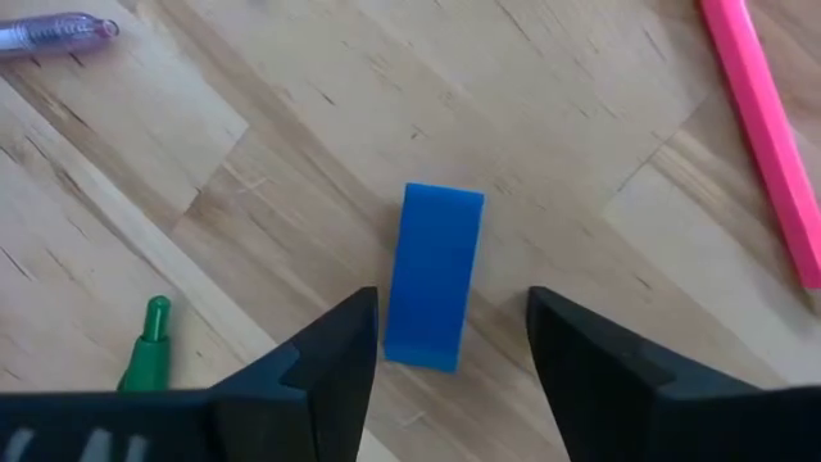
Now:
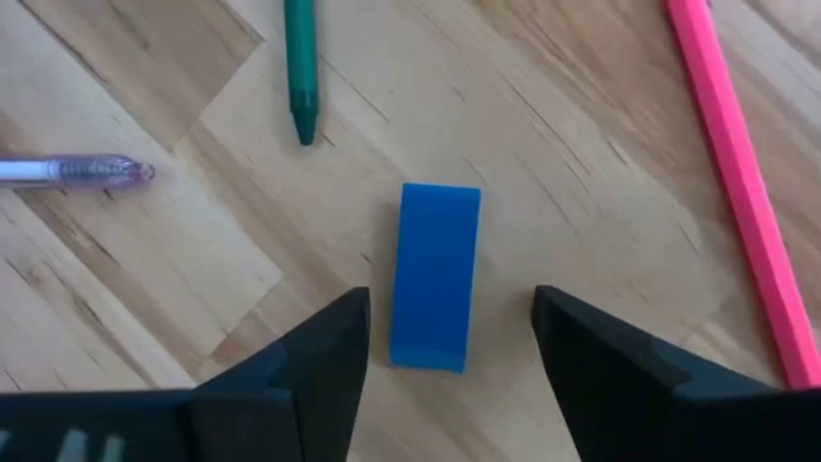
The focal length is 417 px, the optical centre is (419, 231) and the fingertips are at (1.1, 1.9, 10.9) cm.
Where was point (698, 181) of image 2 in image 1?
out of view
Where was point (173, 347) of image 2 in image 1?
[150, 209]
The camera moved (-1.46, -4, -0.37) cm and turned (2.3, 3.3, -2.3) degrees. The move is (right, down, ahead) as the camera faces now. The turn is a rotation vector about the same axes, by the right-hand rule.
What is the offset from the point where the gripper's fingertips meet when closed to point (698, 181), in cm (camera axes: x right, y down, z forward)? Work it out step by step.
Same point in image 1: out of view, so can't triangulate
Depth by eye: about 10.4 cm
Right of the camera = (x - centre x) * depth / focal length = (698 - 419) * 10.4 / 417 = 7.0 cm
Down from the camera = (y - centre y) * depth / focal length = (181 - 231) * 10.4 / 417 = -1.2 cm
Offset = (right, down, depth) - fingertips = (7.0, -1.2, 10.4) - (1.1, 1.9, 10.9) = (5.9, -3.1, -0.5) cm
If I closed now, would that point be between the fingertips? no
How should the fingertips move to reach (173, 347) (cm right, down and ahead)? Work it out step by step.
Same point in image 1: (150, 209)
Lens distortion: small
With the camera's turn undone = (150, 209) rotated by (-2.3, -3.3, 2.3) degrees = (116, 214)
Disparity in y = 214 - 347 = -133 px
Pixels from centre = 214 - 231 = -17 px
Depth = (focal length * move down - pixels from centre * move ahead) / disparity = (417 * (-4) - (-17) * (-0.37)) / (-133) = (-1668 - 6.29) / (-133) = -1674.29 / (-133) = 12.6 cm
Right of the camera = (x - centre x) * depth / focal length = (173 - 419) * 12.6 / 417 = -7.4 cm
Down from the camera = (y - centre y) * depth / focal length = (347 - 231) * 12.6 / 417 = 3.5 cm
Offset = (right, down, depth) - fingertips = (-7.4, 3.5, 12.6) - (1.1, 1.9, 10.9) = (-8.5, 1.6, 1.7) cm
If I closed now, would that point be between the fingertips? no
